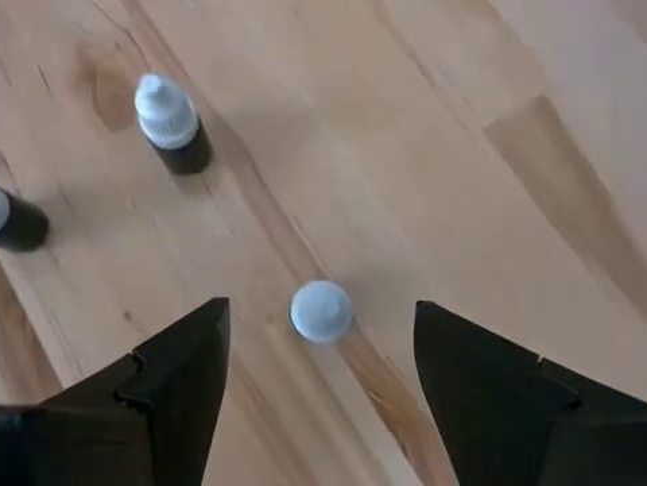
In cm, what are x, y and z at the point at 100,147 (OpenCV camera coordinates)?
(-8.6, -3.6, 16.1)

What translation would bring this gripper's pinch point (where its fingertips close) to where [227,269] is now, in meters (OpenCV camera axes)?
(-0.037, -0.010, 0.047)

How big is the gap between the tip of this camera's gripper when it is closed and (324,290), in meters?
0.02

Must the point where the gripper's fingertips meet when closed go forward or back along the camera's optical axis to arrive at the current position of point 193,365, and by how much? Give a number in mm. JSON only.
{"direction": "back", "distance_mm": 34}

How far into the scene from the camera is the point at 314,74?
17.5cm

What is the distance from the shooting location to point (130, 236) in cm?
15.6

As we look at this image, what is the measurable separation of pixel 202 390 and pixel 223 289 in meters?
0.08

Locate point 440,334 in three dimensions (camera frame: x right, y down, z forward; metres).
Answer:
(0.023, 0.018, 0.089)

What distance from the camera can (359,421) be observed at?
151 millimetres

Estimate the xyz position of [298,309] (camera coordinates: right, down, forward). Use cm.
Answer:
(-0.7, 1.9, 12.4)

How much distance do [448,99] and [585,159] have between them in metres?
0.06

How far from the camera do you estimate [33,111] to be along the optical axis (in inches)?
6.35

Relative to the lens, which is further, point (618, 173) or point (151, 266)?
point (618, 173)

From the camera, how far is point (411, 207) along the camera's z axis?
168 millimetres

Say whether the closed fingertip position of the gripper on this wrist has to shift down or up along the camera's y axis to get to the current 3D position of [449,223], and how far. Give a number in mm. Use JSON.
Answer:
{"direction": "up", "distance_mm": 27}

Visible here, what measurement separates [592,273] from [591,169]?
0.137ft

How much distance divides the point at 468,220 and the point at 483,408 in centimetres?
10.7

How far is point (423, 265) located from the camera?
0.17 meters

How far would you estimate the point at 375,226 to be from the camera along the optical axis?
0.17m

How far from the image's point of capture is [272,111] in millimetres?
170

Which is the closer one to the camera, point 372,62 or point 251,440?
point 251,440

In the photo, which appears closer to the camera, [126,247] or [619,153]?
[126,247]

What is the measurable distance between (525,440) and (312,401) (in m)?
0.10

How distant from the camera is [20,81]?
0.536 feet
